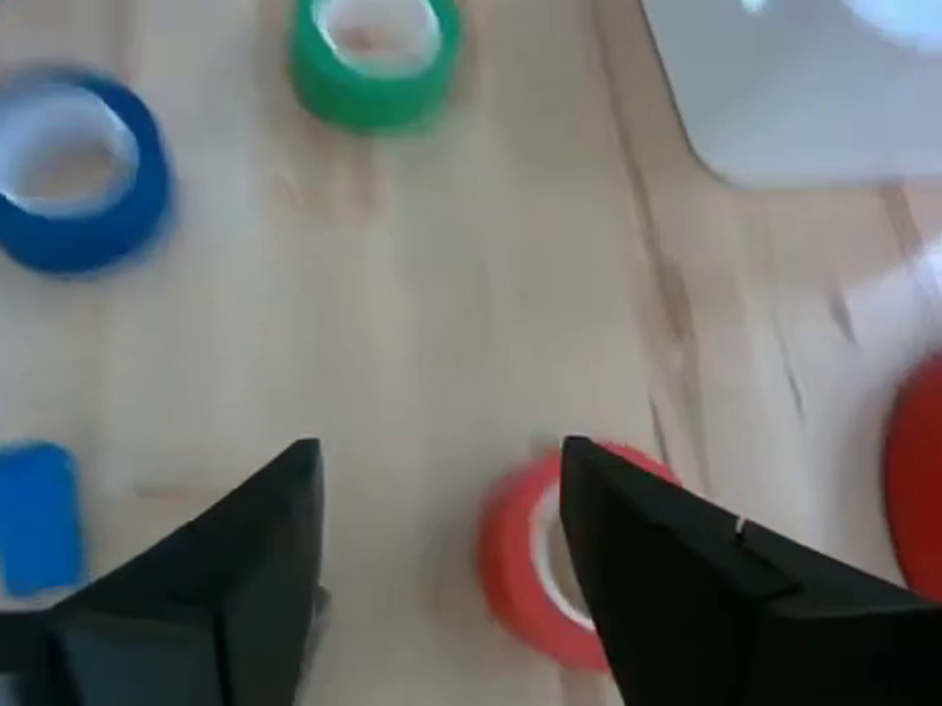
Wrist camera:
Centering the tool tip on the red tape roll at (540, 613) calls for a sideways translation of 2.8 cm to the right.
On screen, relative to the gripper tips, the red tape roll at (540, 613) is lower.
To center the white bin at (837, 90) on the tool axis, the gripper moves 13.3 cm to the right and 6.3 cm up.
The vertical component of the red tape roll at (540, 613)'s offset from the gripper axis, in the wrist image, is 6.7 cm down.
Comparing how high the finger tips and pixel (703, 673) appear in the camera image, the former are higher.
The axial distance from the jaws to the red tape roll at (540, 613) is 4.4 cm.
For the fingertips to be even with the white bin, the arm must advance 13.5 cm.
